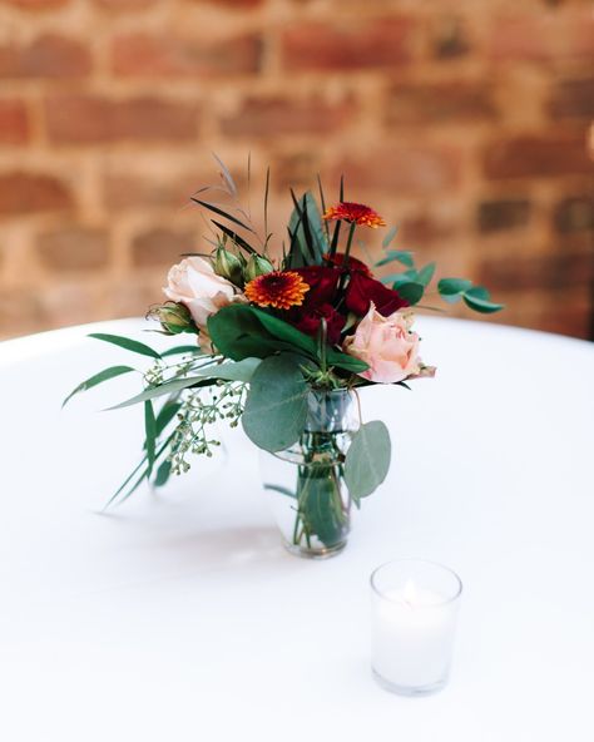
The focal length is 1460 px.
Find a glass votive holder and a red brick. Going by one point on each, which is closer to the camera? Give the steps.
Glass votive holder: at (414, 624), depth: about 86.3 cm
Red brick: at (118, 119), depth: about 184.5 cm
Comparison: 86.3 < 184.5
Closer: glass votive holder
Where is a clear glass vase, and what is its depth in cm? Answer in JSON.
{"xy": [315, 479], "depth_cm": 99.1}
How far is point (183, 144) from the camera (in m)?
1.88
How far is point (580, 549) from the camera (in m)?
1.02
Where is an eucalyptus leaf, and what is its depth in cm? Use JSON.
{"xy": [198, 380], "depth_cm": 95.2}
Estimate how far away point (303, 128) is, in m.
1.91
